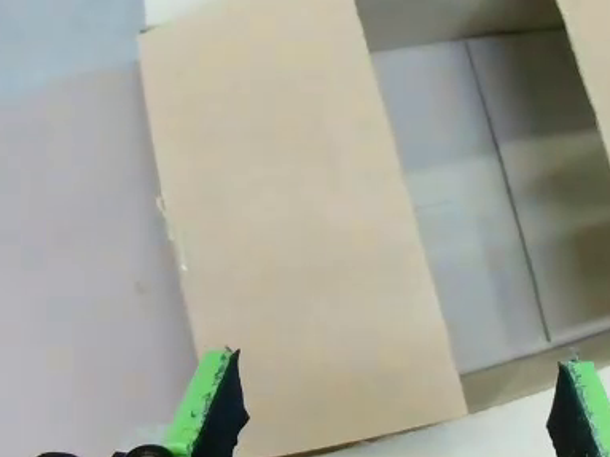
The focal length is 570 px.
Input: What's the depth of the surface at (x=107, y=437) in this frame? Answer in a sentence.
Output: Relative to the camera, the surface at (x=107, y=437) sits at a depth of 376 millimeters.
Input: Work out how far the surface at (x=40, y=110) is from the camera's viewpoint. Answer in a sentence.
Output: In this image, the depth of the surface at (x=40, y=110) is roughly 424 millimeters.
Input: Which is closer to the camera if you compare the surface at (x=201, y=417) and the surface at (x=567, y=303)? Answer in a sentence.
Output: For the surface at (x=201, y=417) versus the surface at (x=567, y=303), closer to the camera is the surface at (x=201, y=417).
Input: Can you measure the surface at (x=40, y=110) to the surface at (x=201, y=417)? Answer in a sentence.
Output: From the surface at (x=40, y=110) to the surface at (x=201, y=417) it is 385 millimeters.
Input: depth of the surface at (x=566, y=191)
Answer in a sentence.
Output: The surface at (x=566, y=191) has a depth from the camera of 417 millimeters.
